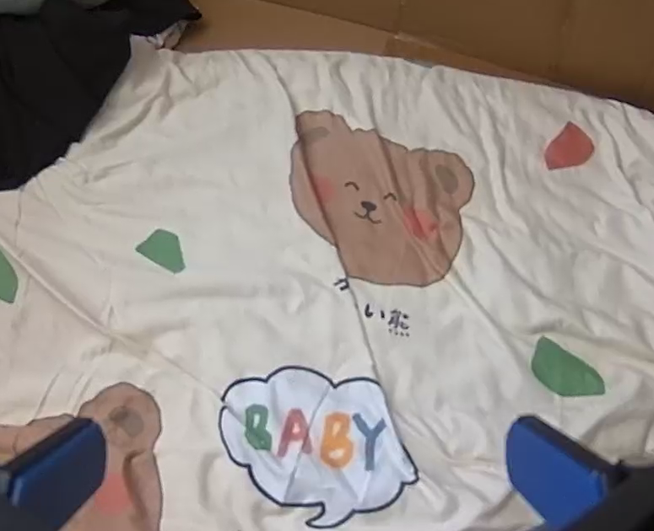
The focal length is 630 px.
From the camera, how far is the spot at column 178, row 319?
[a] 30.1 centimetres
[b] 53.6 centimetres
b
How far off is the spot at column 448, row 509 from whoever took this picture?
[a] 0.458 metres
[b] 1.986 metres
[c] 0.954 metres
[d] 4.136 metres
a
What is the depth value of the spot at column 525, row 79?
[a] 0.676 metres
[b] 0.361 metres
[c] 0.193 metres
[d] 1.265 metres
a
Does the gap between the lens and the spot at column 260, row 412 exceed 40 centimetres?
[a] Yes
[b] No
a
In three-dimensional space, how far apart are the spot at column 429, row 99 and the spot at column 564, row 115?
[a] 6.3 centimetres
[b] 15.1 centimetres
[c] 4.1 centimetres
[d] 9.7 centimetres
b
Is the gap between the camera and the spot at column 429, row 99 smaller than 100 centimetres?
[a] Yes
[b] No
a
